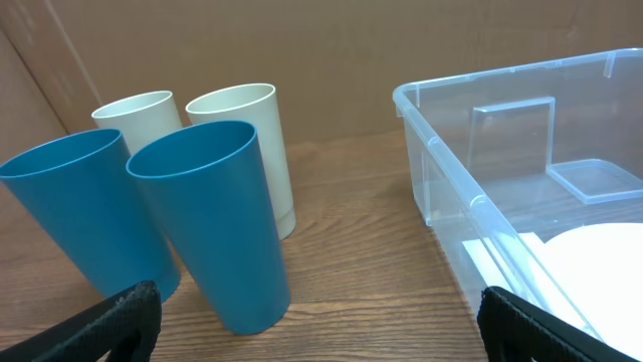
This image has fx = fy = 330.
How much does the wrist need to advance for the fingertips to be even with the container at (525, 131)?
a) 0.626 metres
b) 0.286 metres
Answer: b
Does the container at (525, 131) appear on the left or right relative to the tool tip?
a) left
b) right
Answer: b
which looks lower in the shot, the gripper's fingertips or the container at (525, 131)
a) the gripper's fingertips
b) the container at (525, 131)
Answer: a
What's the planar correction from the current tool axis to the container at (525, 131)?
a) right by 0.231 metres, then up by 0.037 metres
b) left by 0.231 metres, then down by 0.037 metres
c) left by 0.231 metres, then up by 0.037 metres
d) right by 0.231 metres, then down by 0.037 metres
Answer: d
